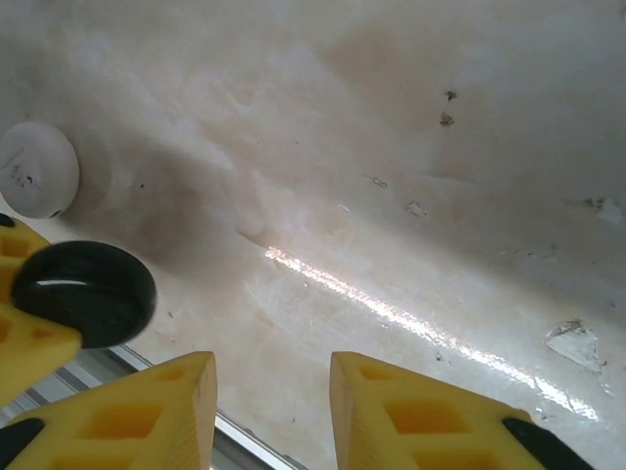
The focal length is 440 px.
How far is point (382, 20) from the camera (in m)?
0.150
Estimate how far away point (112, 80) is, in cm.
20.8
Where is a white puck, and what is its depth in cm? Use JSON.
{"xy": [39, 169], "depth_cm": 20.9}
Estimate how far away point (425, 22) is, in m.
0.144
